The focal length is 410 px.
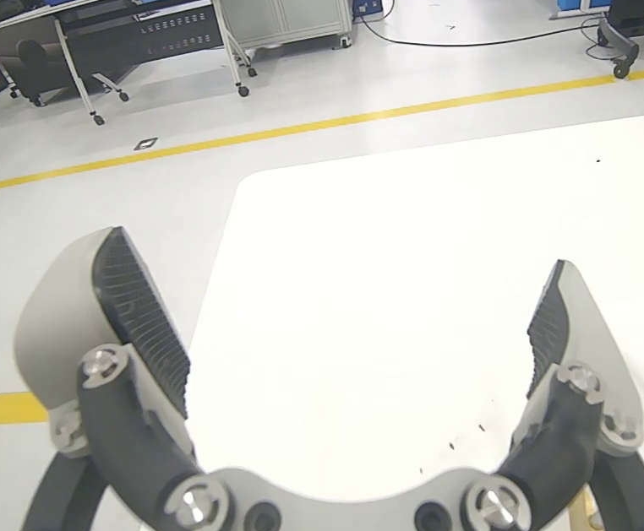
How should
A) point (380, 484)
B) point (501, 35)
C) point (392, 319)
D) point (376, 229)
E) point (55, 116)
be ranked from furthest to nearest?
1. point (55, 116)
2. point (501, 35)
3. point (376, 229)
4. point (392, 319)
5. point (380, 484)

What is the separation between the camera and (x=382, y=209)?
1.388 feet

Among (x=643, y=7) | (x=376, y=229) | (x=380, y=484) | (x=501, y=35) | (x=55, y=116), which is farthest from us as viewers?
(x=55, y=116)

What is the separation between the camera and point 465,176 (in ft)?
1.413

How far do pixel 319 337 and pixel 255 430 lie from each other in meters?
0.085

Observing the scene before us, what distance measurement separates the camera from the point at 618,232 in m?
0.335

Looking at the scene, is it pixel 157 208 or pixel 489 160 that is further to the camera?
pixel 157 208

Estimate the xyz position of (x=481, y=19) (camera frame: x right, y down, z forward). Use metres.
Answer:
(1.171, -1.818, 2.765)

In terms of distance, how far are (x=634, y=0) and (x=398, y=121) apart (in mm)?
1384

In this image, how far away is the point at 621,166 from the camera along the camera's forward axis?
0.388m

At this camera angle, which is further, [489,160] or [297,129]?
[297,129]

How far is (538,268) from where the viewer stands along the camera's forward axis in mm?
331

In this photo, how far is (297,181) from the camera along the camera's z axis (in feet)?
1.602

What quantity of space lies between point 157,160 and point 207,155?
295 millimetres

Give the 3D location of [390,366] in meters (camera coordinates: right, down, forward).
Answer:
(0.052, 0.077, 0.307)

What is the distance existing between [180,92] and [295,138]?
1.311 metres

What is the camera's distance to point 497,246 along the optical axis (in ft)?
1.172

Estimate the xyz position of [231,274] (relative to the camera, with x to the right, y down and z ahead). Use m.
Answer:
(-0.089, 0.009, 0.409)

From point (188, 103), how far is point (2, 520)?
2352 mm

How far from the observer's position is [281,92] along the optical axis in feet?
8.199

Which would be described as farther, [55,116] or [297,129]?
[55,116]

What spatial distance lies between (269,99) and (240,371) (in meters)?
2.415

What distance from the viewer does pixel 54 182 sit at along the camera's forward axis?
7.491ft
